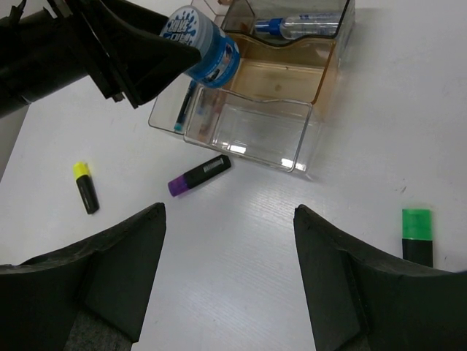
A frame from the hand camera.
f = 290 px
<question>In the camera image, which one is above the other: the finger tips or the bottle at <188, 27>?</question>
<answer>In the camera image, the bottle at <188, 27> is above the finger tips.</answer>
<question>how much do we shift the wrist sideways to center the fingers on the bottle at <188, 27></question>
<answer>To line the gripper up with the bottle at <188, 27>, it needs to move 1.9 in to the left.</answer>
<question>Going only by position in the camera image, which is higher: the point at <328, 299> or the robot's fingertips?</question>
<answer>The robot's fingertips are higher in the camera image.</answer>
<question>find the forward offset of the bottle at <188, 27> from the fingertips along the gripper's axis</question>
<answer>Ignoring sideways offset, the bottle at <188, 27> is ahead of the fingertips along the gripper's axis by 8.5 in.</answer>
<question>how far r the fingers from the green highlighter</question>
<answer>The distance from the fingertips to the green highlighter is 9.6 in.</answer>
